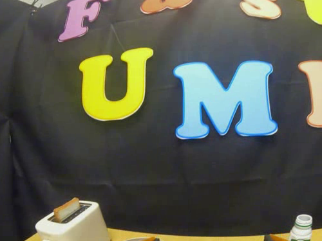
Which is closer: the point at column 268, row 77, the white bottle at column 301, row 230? The white bottle at column 301, row 230
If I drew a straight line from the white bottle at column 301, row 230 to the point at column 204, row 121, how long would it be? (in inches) 19.2 in
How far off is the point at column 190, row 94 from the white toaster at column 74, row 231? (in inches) 23.2 in
